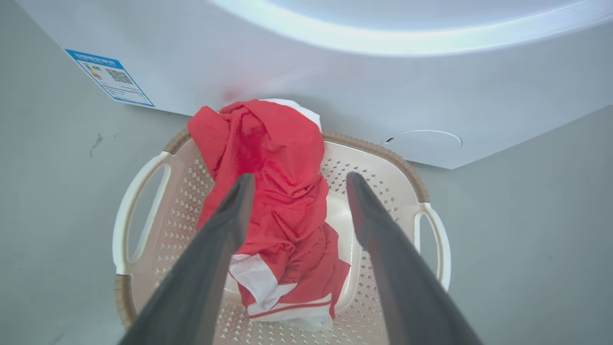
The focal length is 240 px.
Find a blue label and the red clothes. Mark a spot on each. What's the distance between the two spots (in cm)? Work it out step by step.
Blue label: pixel (110, 76), depth ≈ 32.6 cm
Red clothes: pixel (273, 191), depth ≈ 31.4 cm
Offset in the image plane ≈ 28.3 cm
Depth offset = 32.6 - 31.4 = 1.2 cm
Straight-line distance = √(offset in the image plane² + depth offset²) = √(28.3² + 1.2²) = 28.3 cm
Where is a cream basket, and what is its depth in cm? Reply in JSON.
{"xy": [143, 178], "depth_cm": 21.3}
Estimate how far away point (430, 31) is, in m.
0.206
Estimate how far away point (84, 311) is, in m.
0.302
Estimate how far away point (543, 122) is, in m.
0.267
